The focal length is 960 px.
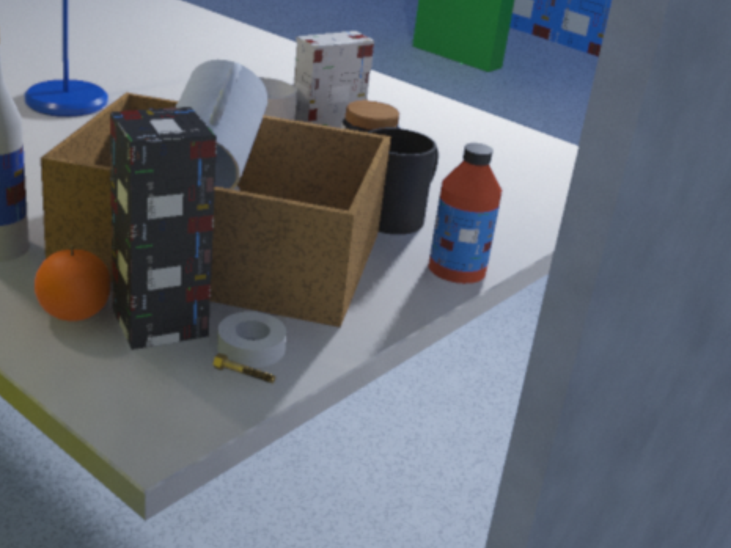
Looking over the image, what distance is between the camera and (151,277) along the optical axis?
2.656 feet

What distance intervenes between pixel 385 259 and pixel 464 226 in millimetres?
104

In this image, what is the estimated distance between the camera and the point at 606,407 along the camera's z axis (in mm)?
455

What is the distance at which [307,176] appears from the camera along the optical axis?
1054 millimetres

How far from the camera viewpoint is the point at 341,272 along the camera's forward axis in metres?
0.878

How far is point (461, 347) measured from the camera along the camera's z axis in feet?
7.548

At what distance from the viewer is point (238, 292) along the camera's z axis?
910mm

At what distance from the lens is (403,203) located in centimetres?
106.7

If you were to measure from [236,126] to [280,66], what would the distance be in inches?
27.05

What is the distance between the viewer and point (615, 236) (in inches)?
14.66

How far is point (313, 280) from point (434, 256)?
0.568 ft

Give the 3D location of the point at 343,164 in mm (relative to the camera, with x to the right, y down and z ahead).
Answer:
(-24, -120, 1039)

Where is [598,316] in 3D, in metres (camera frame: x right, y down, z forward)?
(0.095, 0.017, 0.394)

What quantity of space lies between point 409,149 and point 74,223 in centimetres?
40.2

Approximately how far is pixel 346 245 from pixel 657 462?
0.367 metres

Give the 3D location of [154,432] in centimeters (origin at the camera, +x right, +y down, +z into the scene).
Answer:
(-16.5, 12.4, 74.9)

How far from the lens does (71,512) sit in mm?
1701
